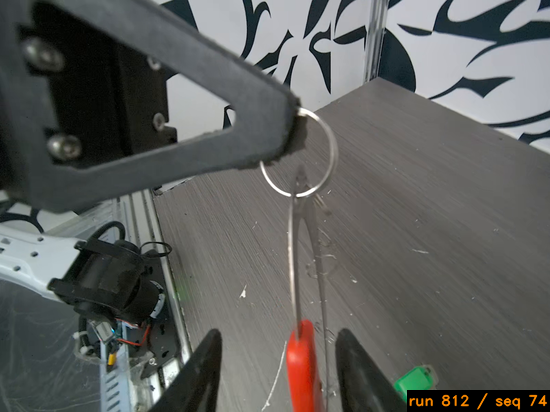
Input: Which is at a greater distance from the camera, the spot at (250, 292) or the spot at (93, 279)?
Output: the spot at (250, 292)
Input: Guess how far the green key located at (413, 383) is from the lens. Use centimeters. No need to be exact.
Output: roughly 27 cm
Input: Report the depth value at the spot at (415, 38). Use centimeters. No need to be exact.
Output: roughly 58 cm
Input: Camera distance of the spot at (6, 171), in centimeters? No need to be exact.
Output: roughly 7 cm
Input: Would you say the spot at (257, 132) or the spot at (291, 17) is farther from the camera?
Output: the spot at (291, 17)
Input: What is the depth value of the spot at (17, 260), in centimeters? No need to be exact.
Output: roughly 26 cm
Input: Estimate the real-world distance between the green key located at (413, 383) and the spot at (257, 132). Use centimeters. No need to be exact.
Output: roughly 35 cm
